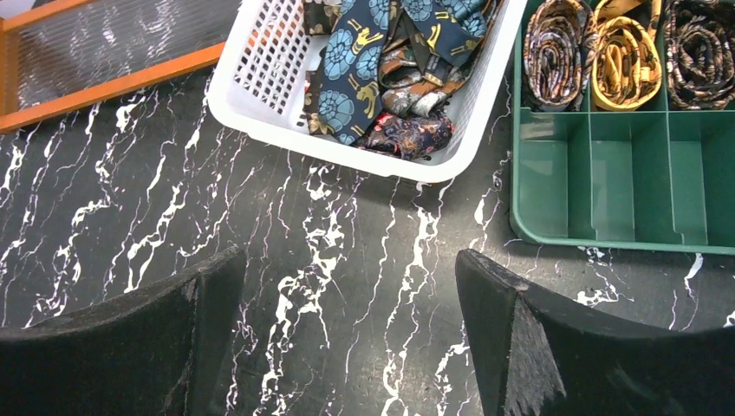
If I push the green divided tray at (623,185) from its left side, will it move away from the centre or toward the centre of the photo? away from the centre
Suppose a half-photo thumbnail must include the part of the green divided tray at (623,185). Which half, left or right, should it show? right
